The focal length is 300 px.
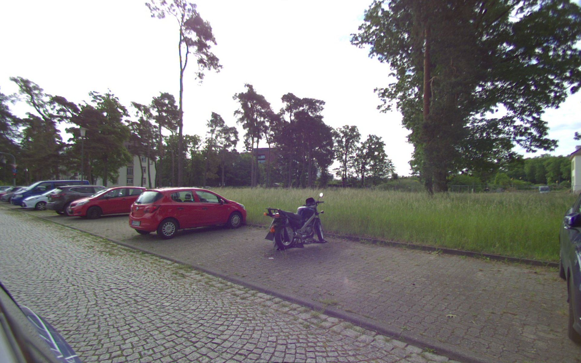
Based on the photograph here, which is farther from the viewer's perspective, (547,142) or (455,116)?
(547,142)

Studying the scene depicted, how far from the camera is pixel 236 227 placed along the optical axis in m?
10.7

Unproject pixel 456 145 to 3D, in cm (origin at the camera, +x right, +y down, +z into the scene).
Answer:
(1186, -236, 2096)

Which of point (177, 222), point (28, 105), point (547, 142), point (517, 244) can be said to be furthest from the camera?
point (28, 105)

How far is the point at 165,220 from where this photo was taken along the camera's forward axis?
28.4 feet

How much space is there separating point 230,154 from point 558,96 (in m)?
65.6

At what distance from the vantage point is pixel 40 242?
810 centimetres

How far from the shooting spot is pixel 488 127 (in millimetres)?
25474

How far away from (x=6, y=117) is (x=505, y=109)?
9137cm

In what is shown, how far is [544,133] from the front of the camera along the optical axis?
74.1ft

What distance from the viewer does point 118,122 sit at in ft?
185

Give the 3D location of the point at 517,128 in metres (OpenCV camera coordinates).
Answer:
(18.65, -4.07, 24.35)

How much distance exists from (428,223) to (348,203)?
2282 mm

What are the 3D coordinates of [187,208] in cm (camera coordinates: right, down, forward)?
(-302, 84, 923)

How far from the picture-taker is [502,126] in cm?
2490

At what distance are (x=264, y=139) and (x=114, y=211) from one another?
49.0 m

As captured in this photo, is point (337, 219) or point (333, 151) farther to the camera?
point (333, 151)

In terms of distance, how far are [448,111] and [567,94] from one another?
16.1 m

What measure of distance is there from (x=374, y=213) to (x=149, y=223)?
6.57 metres

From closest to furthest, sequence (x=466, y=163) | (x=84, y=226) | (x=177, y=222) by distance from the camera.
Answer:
1. (x=177, y=222)
2. (x=84, y=226)
3. (x=466, y=163)

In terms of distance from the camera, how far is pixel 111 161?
5574 cm

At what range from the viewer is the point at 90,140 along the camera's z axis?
152 feet

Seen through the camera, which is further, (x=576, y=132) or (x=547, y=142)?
(x=576, y=132)
